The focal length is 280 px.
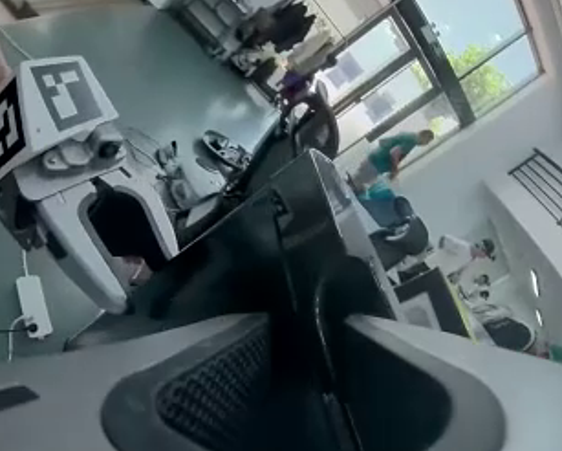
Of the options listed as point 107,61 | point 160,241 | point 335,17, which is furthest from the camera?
point 335,17

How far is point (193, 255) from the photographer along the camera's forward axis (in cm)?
14.2

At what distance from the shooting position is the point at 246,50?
10.916 feet

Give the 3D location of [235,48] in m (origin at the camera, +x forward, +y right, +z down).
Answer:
(3.335, -0.684, -2.416)

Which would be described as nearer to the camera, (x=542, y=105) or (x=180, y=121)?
(x=180, y=121)

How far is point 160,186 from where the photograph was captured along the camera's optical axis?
1645 millimetres

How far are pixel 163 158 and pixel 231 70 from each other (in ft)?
8.204

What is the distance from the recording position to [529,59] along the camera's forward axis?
3.050 m

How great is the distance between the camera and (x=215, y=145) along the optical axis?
2.187 metres

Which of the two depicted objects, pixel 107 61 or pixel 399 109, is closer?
pixel 107 61

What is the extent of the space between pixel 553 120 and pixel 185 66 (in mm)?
5959

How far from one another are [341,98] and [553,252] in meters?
4.076

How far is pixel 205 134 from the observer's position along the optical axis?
2.194 meters

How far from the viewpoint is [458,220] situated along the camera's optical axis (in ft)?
15.534

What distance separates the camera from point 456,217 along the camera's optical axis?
15.402 feet

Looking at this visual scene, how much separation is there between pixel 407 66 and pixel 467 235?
3521mm

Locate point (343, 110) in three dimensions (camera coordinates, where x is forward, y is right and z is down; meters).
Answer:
(4.211, 1.018, -1.882)
